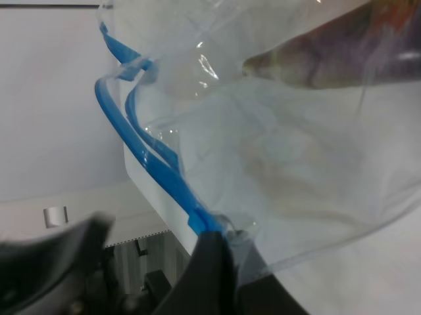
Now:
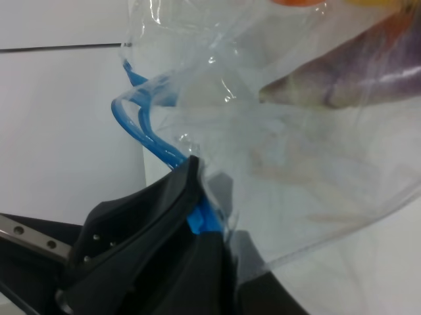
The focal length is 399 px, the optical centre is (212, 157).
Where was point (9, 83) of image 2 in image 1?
out of view
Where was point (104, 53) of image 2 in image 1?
[82, 16]
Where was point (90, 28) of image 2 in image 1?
out of view
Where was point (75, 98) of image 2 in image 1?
[49, 63]
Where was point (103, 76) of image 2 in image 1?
[80, 41]
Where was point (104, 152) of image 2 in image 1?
[79, 122]
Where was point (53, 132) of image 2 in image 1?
[25, 98]
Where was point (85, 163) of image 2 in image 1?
[59, 133]
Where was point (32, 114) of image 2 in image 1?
[3, 78]
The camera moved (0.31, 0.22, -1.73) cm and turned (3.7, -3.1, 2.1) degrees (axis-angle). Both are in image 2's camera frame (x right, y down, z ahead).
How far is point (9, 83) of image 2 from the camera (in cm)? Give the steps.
Match in image 1: out of view, so can't triangulate
Estimated depth ≈ 75.1 cm
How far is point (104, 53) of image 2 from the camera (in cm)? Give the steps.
Match in image 1: (82, 16)
Lens distortion: small
Without the rotation = (82, 16) rotated by (-3.7, 3.1, -2.1) degrees = (103, 51)
Disparity in y = 51 - 53 = -2 px, too small to triangulate
Estimated depth ≈ 80.3 cm
